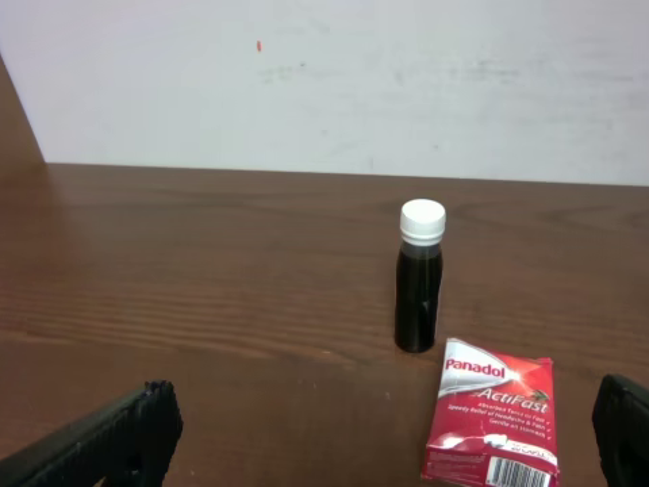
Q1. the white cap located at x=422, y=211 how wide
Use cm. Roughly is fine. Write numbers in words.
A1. Three centimetres

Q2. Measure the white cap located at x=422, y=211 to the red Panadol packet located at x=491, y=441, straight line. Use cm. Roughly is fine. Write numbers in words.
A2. Fourteen centimetres

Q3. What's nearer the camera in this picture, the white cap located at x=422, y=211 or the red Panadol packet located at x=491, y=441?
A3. The red Panadol packet

